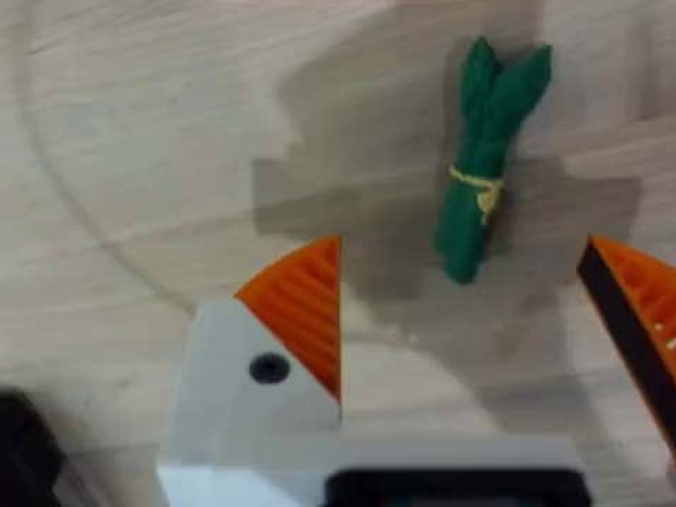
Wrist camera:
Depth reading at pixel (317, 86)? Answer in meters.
Approximately 0.218 m
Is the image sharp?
No, it's somewhat blurry.
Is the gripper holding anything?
No, the gripper's jaws are open and not holding anything.
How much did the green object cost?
I can't tell its price from the photo.
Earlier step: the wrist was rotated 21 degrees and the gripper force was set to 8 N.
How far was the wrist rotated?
The wrist was rotated 21 degrees.
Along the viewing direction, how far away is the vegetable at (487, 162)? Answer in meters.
Approximately 0.211 m
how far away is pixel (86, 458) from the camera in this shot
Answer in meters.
Approximately 0.316 m
